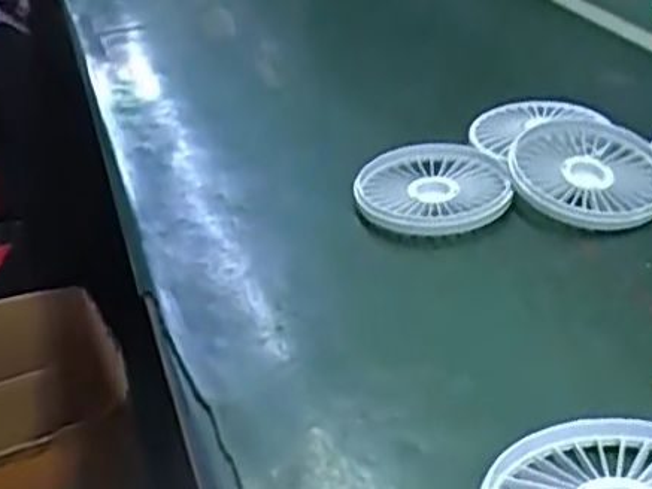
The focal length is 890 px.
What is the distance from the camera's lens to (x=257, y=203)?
0.542m

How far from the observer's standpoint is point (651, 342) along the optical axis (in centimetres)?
40.0

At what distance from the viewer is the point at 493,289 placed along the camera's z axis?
0.449 meters

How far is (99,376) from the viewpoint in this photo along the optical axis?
4.350ft

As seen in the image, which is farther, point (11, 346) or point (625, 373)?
point (11, 346)

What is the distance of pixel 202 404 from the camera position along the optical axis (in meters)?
0.386

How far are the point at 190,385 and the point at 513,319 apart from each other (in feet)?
0.513

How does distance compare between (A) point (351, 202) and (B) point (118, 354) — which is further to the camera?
(B) point (118, 354)

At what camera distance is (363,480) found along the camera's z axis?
34.0 centimetres

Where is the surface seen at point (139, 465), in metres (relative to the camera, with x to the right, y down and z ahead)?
(-0.227, 0.270, 1.089)

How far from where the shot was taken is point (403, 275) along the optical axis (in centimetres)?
46.5

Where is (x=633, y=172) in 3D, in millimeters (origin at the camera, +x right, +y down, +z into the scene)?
(177, -42, 508)

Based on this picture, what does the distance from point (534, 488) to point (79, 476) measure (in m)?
0.823

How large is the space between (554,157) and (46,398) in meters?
1.004

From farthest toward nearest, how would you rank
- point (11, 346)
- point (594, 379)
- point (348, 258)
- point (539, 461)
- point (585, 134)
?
point (11, 346), point (585, 134), point (348, 258), point (594, 379), point (539, 461)

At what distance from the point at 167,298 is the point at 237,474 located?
0.128 meters

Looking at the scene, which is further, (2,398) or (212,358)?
(2,398)

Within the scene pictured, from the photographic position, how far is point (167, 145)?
2.091ft

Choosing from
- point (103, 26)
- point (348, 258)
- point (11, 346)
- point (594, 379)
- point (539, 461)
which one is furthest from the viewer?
point (11, 346)

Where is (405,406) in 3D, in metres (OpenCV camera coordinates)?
(0.033, 0.067, 0.368)

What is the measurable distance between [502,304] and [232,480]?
164 mm

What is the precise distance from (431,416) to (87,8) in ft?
2.653

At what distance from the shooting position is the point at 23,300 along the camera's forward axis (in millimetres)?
1225
